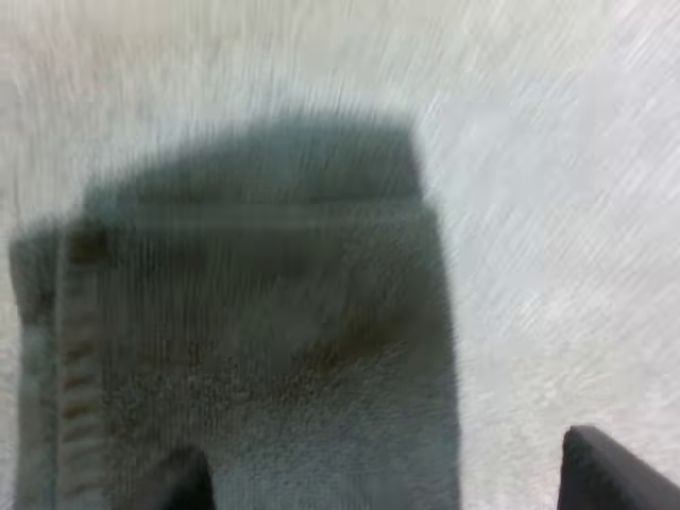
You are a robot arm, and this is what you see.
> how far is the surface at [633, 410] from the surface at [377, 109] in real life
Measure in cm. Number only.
14.1
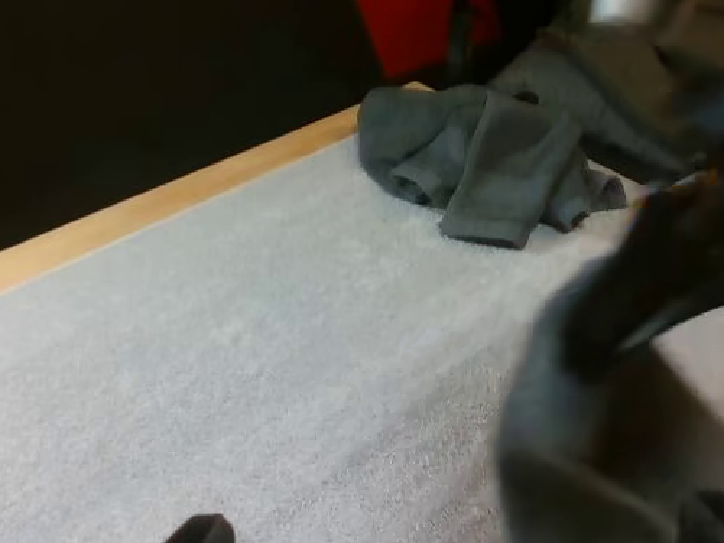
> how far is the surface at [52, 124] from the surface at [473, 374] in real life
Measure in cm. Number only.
49.4
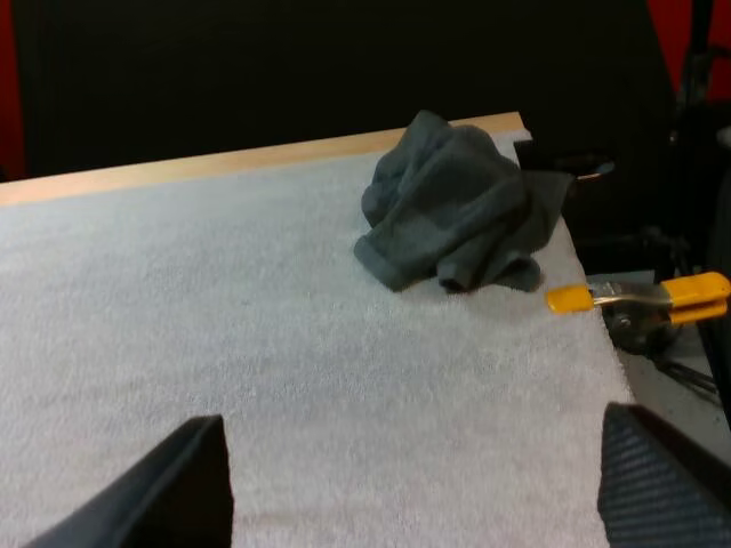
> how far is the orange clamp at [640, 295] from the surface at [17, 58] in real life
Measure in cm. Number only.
106.6
